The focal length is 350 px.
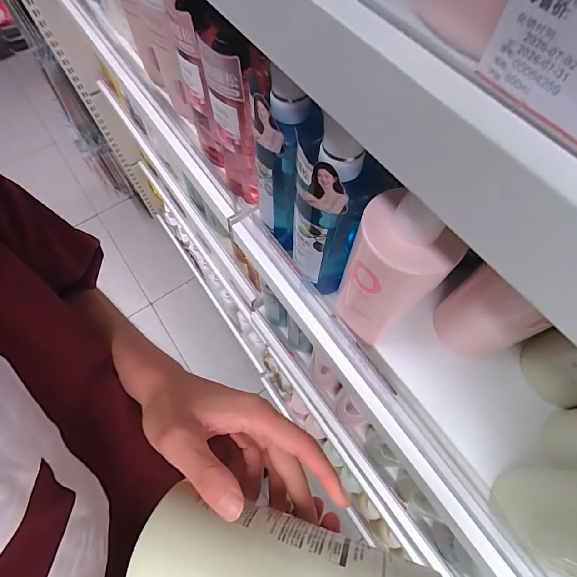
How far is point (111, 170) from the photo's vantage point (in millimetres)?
1400

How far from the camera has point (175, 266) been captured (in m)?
1.607

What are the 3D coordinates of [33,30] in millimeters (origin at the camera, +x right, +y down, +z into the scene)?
(-668, -678, 928)

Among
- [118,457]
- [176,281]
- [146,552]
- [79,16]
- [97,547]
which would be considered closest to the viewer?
[146,552]

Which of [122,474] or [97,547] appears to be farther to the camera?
[122,474]

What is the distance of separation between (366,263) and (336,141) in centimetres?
9.3

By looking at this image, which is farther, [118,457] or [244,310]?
[244,310]

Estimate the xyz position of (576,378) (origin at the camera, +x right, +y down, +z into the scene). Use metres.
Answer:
(0.266, 0.083, 0.326)

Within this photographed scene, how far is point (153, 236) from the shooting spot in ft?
5.479

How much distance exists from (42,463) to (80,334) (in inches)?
3.40

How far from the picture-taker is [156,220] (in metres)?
1.646

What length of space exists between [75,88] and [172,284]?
815 mm

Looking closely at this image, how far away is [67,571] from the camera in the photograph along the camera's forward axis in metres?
0.221

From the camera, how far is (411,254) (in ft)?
0.824

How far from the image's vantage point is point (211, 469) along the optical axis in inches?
8.21

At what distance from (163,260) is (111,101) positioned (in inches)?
29.02

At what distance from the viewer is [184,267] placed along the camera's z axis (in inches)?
61.97

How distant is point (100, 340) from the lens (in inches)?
11.10

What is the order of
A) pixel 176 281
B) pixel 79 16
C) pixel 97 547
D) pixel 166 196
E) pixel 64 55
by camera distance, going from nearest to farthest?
pixel 97 547 → pixel 79 16 → pixel 64 55 → pixel 166 196 → pixel 176 281

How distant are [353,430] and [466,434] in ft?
0.892

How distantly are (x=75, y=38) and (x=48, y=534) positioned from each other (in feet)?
3.600

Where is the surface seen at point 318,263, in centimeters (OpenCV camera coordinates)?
(3.1, -2.6, 36.4)

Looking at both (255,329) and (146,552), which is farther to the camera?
(255,329)
